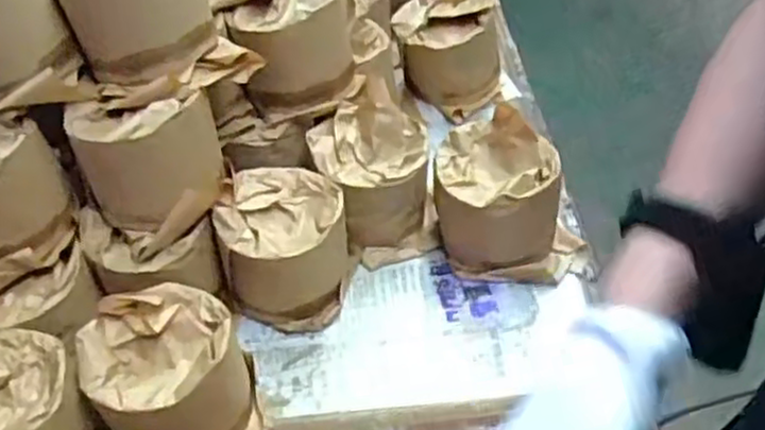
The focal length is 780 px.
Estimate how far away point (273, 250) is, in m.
0.544
